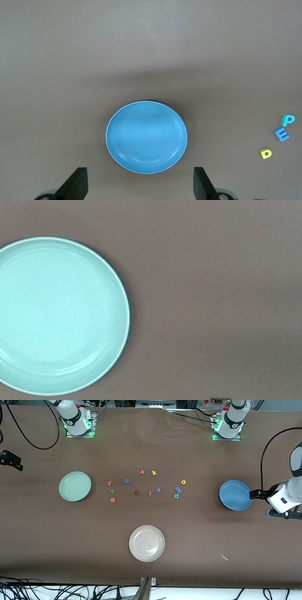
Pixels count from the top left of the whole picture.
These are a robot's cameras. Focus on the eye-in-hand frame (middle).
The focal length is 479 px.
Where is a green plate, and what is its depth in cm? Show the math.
Position in the image: (46, 314)
Edges: (47, 237), (47, 395)
Span in pixels = 395 - 237 = 158 px
Actual span ≈ 19.8 cm
Depth = focal length * actual span / span in pixels = 479 * 19.8 / 158 = 60.0 cm
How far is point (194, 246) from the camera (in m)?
0.578
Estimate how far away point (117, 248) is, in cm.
58.0
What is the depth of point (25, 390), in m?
0.588
